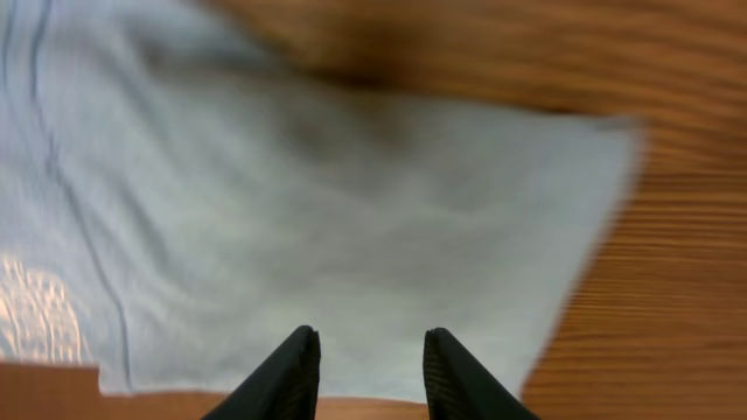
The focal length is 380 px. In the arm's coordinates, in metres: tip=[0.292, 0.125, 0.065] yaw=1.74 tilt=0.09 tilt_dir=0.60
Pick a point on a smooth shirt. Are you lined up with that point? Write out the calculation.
Smooth shirt: pixel (327, 200)
Where the gripper would land: (364, 204)
Error right in the picture ≈ -0.016 m
Error up in the picture ≈ 0.002 m
Picture right, in the arm's axes = (cos(yaw), sin(yaw)) = (cos(1.74), sin(1.74)) = (-0.168, 0.986)
Picture up, in the arm's axes = (-sin(yaw), cos(yaw)) = (-0.986, -0.168)
Move = error right × picture right + error up × picture up = -0.016 × (-0.168, 0.986) + 0.002 × (-0.986, -0.168) = (0.001, -0.016) m
Goal = tip + move = (0.292, 0.125) + (0.001, -0.016) = (0.293, 0.109) m
Length of the move = √(0.001² + (-0.016)²) = 0.016 m
Lined up (within 0.02 m)? 0.016 < 0.02, so yes
